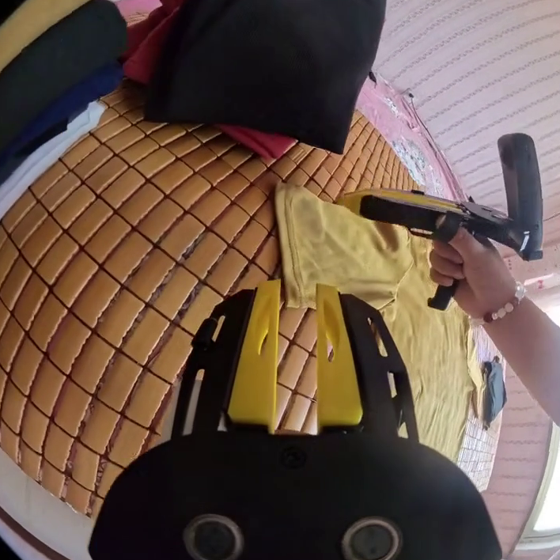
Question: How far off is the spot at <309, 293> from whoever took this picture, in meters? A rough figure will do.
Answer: 0.21 meters.

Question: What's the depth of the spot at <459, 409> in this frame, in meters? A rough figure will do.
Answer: 0.34 meters.

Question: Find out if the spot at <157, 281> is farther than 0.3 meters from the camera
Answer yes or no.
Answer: No.

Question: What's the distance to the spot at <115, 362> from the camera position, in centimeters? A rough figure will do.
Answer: 12 centimeters.

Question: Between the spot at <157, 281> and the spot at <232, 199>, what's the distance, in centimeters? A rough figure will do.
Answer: 10 centimeters.

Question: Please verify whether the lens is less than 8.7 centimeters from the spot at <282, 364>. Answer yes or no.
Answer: No.

